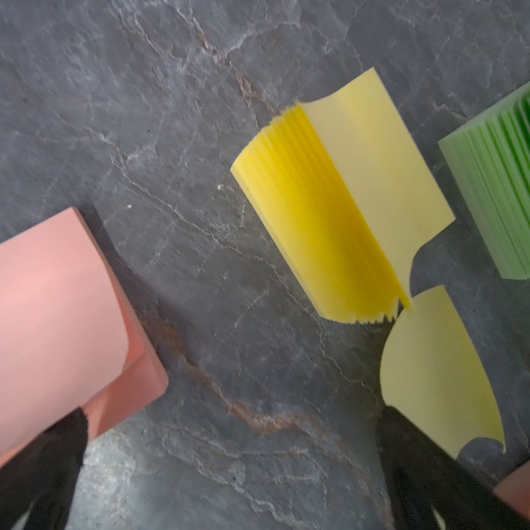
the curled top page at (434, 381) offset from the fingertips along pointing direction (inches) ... 1.6
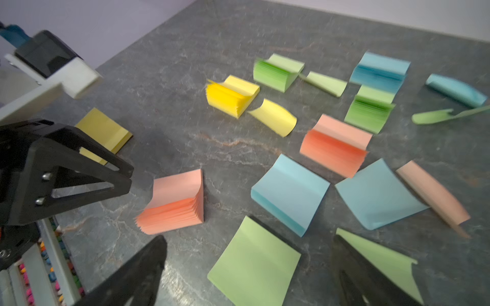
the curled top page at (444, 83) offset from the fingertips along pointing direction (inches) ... 9.3
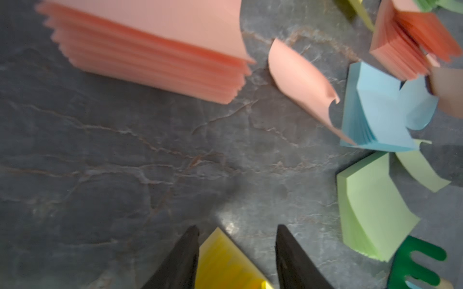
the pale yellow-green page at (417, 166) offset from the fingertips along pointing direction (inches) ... 4.6
